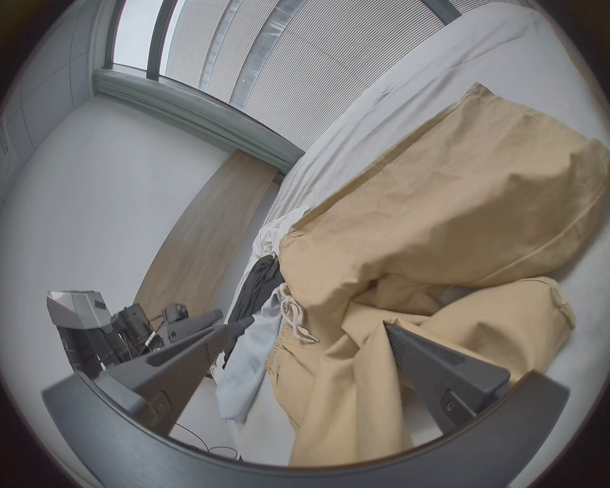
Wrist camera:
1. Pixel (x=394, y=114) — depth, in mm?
Around 272 millimeters.
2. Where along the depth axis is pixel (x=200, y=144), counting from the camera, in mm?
Somewhere near 1096 millimeters.
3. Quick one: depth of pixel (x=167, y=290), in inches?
Somewhere near 26.4 inches.
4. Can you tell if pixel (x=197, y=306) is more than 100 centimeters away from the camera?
No
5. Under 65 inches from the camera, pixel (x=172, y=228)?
Yes
